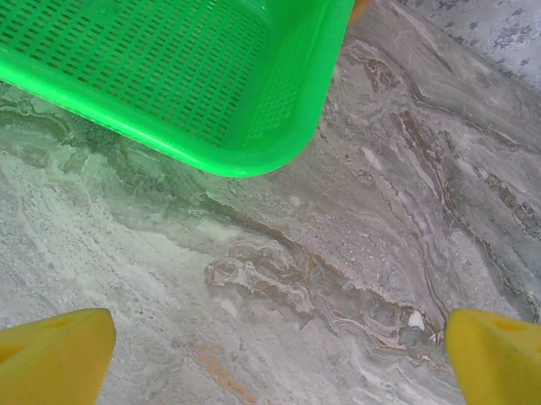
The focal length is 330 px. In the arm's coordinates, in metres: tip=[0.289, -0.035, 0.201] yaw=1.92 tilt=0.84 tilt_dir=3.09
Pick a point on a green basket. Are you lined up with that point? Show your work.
Green basket: at (216, 83)
Going straight down, the gripper lands at: (183, 315)
Offset right in the picture: about 0.011 m
Offset up in the picture: about 0.207 m
Picture right, in the arm's axes = (cos(yaw), sin(yaw)) = (cos(1.92), sin(1.92)) = (-0.342, 0.940)
Picture up, in the arm's axes = (-sin(yaw), cos(yaw)) = (-0.940, -0.342)
Move = offset right * picture right + offset up * picture up = 0.011 * (-0.342, 0.940) + 0.207 * (-0.940, -0.342) = (-0.198, -0.060) m
Goal = tip + move = (0.289, -0.035) + (-0.198, -0.060) = (0.091, -0.095) m
Length of the move = sqrt((-0.198)^2 + (-0.060)^2) = 0.207 m
Lined up (within 0.02 m)? 0.207 >= 0.02, so no
